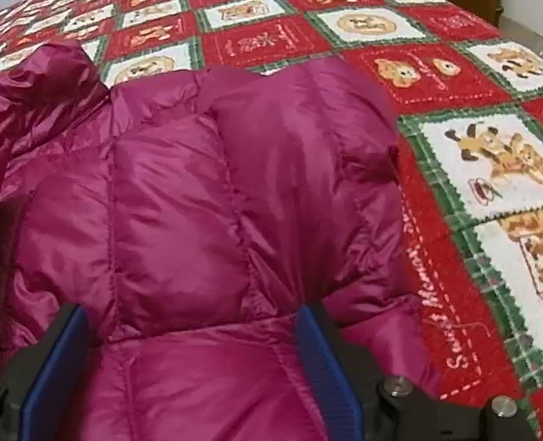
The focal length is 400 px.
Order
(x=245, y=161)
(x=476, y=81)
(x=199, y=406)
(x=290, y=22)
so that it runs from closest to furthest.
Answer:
(x=199, y=406)
(x=245, y=161)
(x=476, y=81)
(x=290, y=22)

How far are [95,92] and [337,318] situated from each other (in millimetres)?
215

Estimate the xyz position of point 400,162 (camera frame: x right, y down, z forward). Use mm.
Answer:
(64, -28, 186)

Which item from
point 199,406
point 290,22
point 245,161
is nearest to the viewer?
point 199,406

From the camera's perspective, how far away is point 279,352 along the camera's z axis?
0.426 ft

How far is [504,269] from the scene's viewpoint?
0.458 ft

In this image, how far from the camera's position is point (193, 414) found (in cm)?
11.1

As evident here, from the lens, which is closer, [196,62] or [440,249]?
[440,249]

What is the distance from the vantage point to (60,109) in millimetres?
231

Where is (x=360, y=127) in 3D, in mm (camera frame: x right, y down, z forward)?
(37, -37, 156)

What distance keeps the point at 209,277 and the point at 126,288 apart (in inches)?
1.21

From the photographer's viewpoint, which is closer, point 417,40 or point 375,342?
point 375,342

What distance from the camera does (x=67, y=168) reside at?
17.8cm

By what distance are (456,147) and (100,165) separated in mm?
179

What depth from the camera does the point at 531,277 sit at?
13.5 cm

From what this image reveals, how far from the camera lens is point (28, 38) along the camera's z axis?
0.510 meters

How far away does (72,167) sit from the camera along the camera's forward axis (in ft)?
0.576

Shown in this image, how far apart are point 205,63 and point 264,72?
0.060 metres

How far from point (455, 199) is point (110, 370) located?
0.517 feet

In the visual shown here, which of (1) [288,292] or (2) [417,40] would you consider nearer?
(1) [288,292]

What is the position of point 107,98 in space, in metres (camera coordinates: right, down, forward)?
(-0.109, -0.084, 0.242)

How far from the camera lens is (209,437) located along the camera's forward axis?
106 millimetres

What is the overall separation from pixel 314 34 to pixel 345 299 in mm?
259
